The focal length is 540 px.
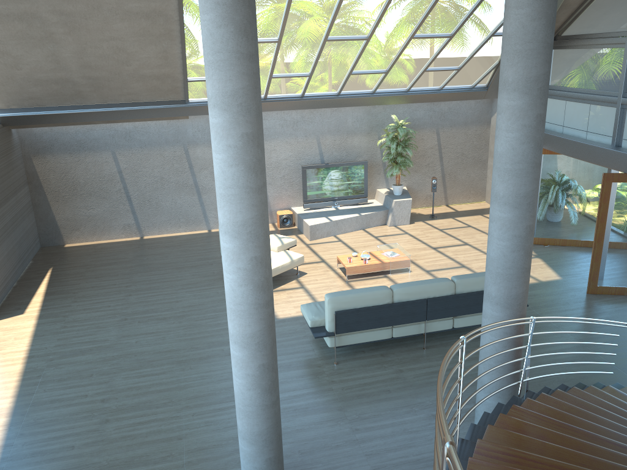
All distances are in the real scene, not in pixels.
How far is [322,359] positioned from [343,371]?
1.28 feet

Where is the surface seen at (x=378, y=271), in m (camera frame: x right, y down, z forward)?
(1.16, 0.65, 9.69)

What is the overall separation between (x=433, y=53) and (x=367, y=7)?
7.53 feet

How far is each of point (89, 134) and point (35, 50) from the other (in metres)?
3.38

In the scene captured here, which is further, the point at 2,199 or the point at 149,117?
the point at 149,117

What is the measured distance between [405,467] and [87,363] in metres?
4.39

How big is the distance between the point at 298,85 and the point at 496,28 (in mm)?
3715

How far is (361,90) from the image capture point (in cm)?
1121

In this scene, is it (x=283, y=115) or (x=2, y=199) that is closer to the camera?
(x=2, y=199)

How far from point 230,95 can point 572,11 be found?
8.08 m

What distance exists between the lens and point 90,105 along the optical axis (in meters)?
10.2

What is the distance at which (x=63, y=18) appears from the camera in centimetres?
750

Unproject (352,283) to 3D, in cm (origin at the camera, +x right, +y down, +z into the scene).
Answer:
(69, 85, 944)

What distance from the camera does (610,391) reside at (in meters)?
5.82

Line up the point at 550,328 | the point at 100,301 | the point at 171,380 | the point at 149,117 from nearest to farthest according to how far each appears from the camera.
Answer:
the point at 171,380
the point at 550,328
the point at 100,301
the point at 149,117

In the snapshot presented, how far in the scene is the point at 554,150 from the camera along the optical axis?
985 cm

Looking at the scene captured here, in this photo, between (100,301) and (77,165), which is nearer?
(100,301)

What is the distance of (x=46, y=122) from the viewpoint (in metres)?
10.4

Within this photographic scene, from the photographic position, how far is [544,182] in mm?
10607

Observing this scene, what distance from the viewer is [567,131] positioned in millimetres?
9886

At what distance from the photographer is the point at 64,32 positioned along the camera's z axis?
7.84 m

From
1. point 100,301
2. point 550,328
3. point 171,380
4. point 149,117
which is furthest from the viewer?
point 149,117

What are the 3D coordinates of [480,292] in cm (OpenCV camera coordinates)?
(222, 77, 721)
